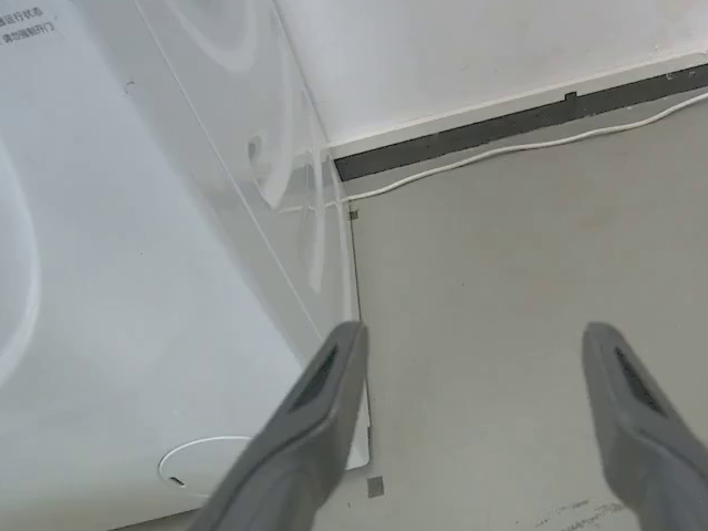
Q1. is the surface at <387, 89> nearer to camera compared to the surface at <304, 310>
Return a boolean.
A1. False

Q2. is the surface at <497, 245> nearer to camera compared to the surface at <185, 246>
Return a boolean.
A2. False

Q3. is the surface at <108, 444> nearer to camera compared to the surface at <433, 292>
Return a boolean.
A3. True

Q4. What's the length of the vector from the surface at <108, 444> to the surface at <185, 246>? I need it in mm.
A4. 222

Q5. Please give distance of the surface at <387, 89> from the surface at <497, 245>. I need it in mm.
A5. 296

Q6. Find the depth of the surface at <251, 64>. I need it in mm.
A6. 519

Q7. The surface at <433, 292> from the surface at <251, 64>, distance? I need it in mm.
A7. 338

